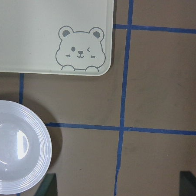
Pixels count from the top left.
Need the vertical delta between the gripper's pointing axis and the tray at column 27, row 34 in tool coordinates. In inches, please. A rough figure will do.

up 7 inches

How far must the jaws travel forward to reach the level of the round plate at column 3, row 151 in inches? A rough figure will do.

12 inches

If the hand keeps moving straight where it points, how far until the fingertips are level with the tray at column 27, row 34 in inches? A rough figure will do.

13 inches

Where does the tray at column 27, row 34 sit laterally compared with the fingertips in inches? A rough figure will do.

left 7 inches

